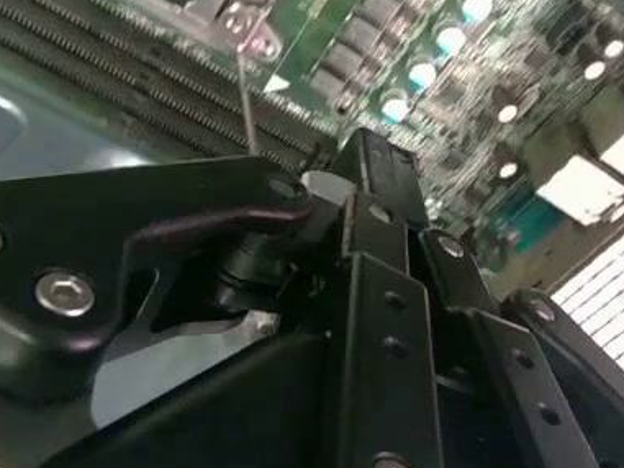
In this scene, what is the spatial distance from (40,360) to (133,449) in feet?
0.04

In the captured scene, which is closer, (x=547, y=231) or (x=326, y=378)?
(x=326, y=378)

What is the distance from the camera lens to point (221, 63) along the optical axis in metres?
0.21

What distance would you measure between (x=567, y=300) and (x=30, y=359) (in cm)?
17.8

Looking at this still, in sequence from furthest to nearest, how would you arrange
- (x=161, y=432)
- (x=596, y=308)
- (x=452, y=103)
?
(x=452, y=103) > (x=596, y=308) > (x=161, y=432)

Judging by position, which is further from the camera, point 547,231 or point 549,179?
point 547,231

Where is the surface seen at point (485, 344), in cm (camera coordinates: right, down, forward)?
(2.5, 1.6, 9.3)

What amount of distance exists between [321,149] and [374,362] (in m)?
0.15

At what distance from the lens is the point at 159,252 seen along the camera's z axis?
9.0 cm

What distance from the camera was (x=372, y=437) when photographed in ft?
0.22

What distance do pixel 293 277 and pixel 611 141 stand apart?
0.12 metres

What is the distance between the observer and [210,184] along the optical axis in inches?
3.99

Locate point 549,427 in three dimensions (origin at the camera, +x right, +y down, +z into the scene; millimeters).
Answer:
(30, 24, 81)

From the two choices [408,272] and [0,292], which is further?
[408,272]

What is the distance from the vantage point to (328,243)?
11.3cm

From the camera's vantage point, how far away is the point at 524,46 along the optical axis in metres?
0.20

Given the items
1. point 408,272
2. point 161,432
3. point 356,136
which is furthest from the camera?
point 356,136

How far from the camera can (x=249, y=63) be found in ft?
0.70

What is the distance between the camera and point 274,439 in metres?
0.07

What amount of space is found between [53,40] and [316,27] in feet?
0.29

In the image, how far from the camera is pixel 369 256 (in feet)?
0.32

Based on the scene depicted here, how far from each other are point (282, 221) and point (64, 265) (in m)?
0.04

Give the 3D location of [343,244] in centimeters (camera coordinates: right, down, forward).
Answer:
(0.5, 0.2, 10.6)
